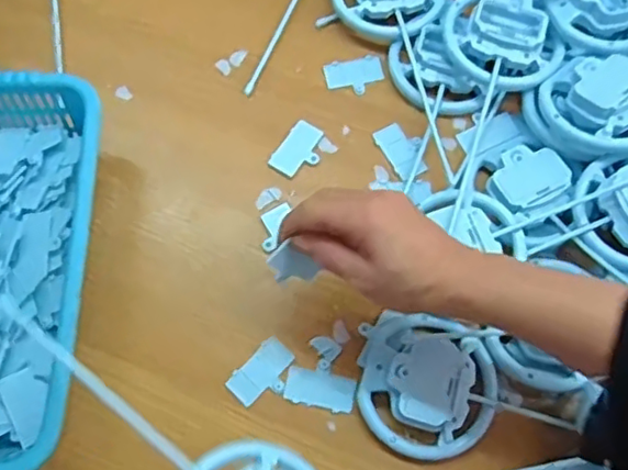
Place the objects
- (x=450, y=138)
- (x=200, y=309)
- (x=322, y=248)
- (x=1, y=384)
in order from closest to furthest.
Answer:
1. (x=322, y=248)
2. (x=1, y=384)
3. (x=200, y=309)
4. (x=450, y=138)

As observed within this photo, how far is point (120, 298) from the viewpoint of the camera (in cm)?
52.9

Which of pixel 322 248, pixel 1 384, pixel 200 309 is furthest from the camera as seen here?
pixel 200 309

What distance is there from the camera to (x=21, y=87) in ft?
1.69

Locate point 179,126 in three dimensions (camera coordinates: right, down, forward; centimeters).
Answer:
(-12.0, -9.7, 58.9)

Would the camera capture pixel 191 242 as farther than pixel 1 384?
Yes

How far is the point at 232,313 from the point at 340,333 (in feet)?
0.29

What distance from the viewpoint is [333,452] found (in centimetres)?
48.7

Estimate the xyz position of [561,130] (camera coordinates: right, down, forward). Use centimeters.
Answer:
(20.1, -8.5, 53.4)

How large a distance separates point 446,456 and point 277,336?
6.08 inches

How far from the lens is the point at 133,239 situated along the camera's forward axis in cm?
55.4

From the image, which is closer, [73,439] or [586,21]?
[73,439]

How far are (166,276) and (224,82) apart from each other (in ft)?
0.61

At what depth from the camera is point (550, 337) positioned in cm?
36.9

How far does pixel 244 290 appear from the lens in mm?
538

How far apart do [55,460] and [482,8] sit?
0.50 meters

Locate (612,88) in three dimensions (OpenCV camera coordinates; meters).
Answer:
(0.239, -0.117, 0.527)

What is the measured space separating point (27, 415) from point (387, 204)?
30.2cm

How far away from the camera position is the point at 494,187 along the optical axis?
1.762 ft

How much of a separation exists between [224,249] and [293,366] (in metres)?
0.12

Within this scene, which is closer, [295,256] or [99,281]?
[295,256]

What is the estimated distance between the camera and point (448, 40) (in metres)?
0.57

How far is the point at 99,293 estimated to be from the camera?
20.79 inches
